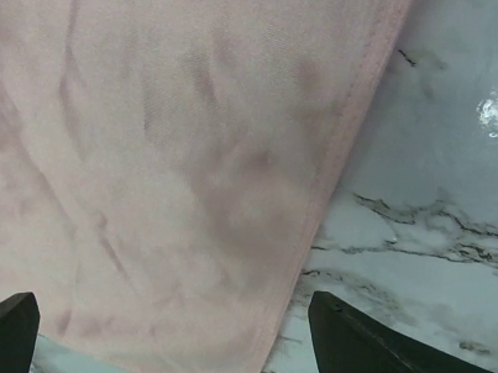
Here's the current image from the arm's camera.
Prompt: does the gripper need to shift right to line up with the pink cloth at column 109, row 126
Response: No.

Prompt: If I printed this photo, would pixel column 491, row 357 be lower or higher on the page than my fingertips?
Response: Lower.

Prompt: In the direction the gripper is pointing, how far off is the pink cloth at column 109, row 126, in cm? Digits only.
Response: 7.7

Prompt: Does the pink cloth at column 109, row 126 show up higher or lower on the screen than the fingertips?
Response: Higher.

